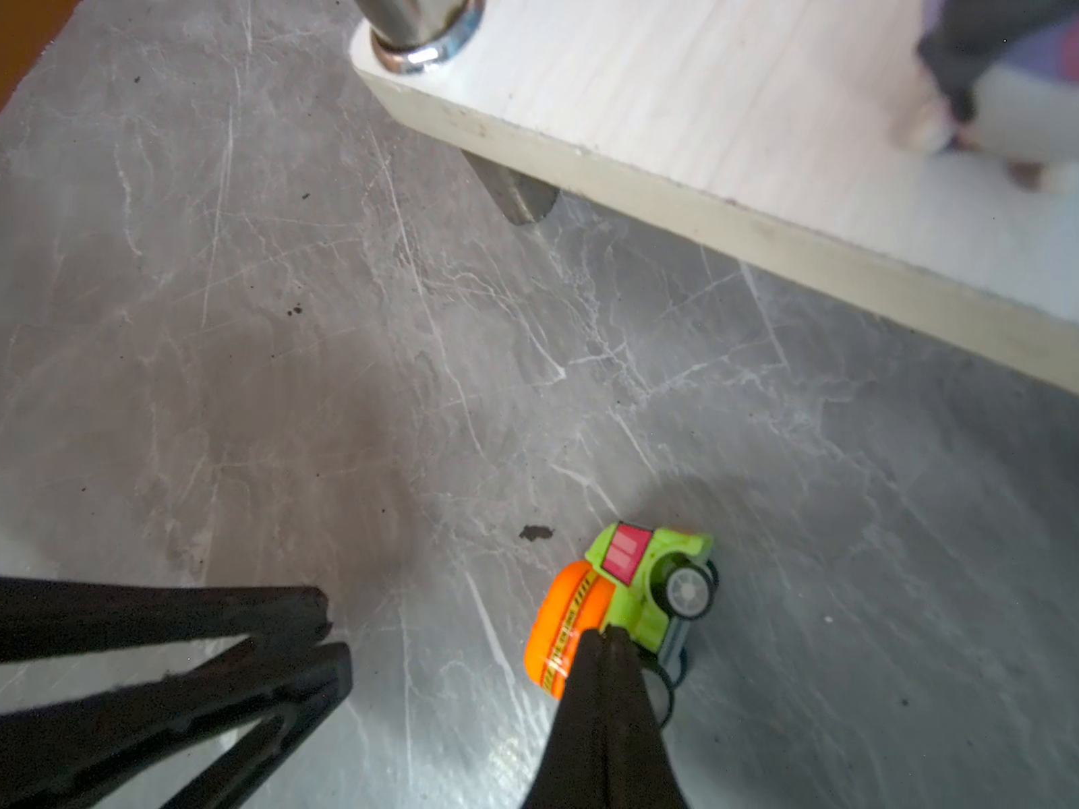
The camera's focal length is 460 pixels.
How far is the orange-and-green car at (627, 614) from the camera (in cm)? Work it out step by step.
Actual size ≈ 3.3 cm
Edge pixels: (551, 589), (686, 634)
Apparent size = sqrt((686 - 551)^2 + (634 - 589)^2) = 142 px
Distance from the camera = focal length * actual size / apparent size = 460 * 3.3 / 142 = 10.7 cm
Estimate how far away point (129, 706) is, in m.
0.079
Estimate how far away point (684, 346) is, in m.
0.144
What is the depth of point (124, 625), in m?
0.096
